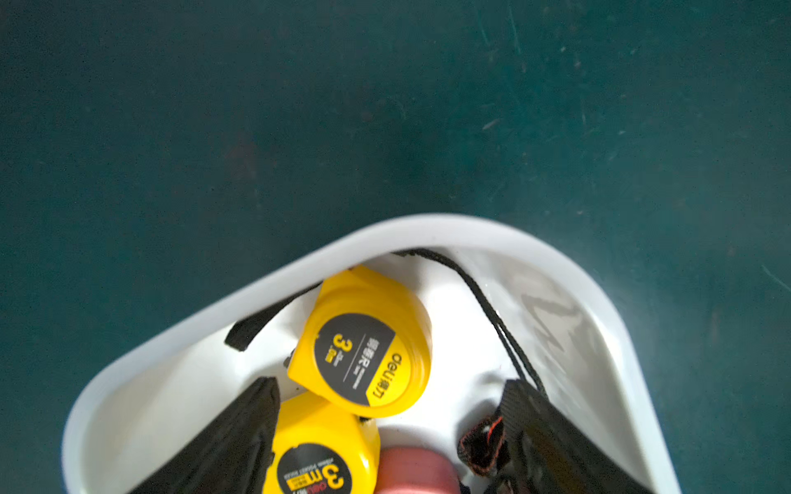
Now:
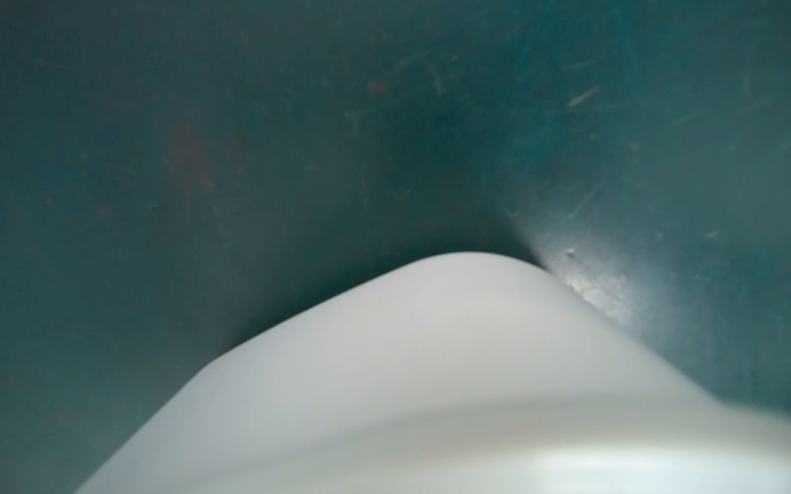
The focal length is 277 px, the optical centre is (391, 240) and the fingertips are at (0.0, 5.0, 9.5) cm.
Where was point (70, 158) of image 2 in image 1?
[157, 154]
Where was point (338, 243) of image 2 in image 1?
[338, 215]
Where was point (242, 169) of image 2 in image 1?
[276, 164]
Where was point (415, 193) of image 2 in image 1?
[390, 182]
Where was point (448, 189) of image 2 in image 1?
[412, 179]
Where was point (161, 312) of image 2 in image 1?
[207, 265]
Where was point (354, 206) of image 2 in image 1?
[350, 189]
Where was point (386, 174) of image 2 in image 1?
[371, 169]
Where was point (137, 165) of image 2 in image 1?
[204, 159]
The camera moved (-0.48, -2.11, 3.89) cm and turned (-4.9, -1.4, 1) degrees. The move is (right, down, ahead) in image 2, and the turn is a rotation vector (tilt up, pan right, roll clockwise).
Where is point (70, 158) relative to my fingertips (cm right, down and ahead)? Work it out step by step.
Match in image 1: (157, 154)
Lens distortion: small
Corrected for the turn = (157, 154) rotated by (4.9, 1.4, -1) degrees = (160, 133)
Parallax in x = 160 - 70 = 90 px
Pixels from centre = 160 - 391 = -231 px
Depth = (focal length · move right - pixels from centre · move ahead) / parallax = (277 · (-0.48) - (-231) · 3.89) / 90 = (-132.96 - (-898.59)) / 90 = 765.63 / 90 = 8.5 cm
Right of the camera ≈ -9.9 cm
Down from the camera ≈ -2.3 cm
Offset = (right, down, depth) - fingertips = (-9.9, -2.3, 8.5) - (0.0, 5.0, 9.5) = (-9.9, -7.3, -1.0) cm
Between the fingers? no
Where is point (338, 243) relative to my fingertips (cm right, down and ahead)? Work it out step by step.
Match in image 1: (338, 215)
Lens distortion: small
Corrected for the turn = (338, 215) rotated by (4.9, 1.4, -1) degrees = (344, 192)
Parallax in y = 192 - 243 = -51 px
Pixels from centre = 192 - 240 = -48 px
Depth = (focal length · move down - pixels from centre · move ahead) / parallax = (277 · (-2.11) - (-48) · 3.89) / (-51) = (-584.47 - (-186.72)) / (-51) = -397.75 / (-51) = 7.8 cm
Right of the camera = (x - centre x) · depth / focal length = (338 - 391) · 7.8 / 277 = -1.5 cm
Down from the camera = (y - centre y) · depth / focal length = (243 - 240) · 7.8 / 277 = 0.1 cm
Offset = (right, down, depth) - fingertips = (-1.5, 0.1, 7.8) - (0.0, 5.0, 9.5) = (-1.5, -4.9, -1.7) cm
Between the fingers? no
